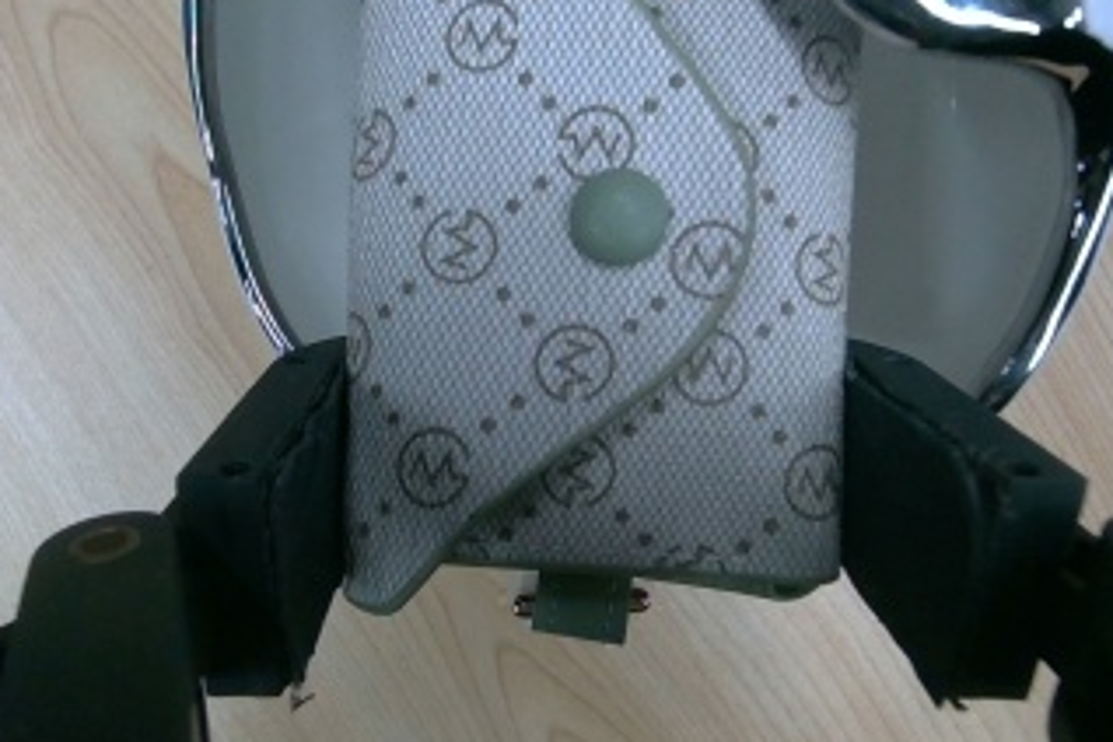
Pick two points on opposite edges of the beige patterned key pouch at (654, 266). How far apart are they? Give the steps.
Real size ≈ 5.0 cm
Edges: (350, 263), (844, 268)
Apparent size = √((844 − 350)² + (268 − 263)²) = 494 px
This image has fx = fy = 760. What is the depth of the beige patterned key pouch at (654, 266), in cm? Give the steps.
Distance = focal length × real size ÷ apparent size = 760 × 5.0 ÷ 494 = 7.7 cm
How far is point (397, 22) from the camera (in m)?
0.075
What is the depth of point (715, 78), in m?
0.075
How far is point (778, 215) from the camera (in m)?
0.075
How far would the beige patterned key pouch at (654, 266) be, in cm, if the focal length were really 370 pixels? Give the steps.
Distance = focal length × real size ÷ apparent size = 370 × 5.0 ÷ 494 = 3.7 cm
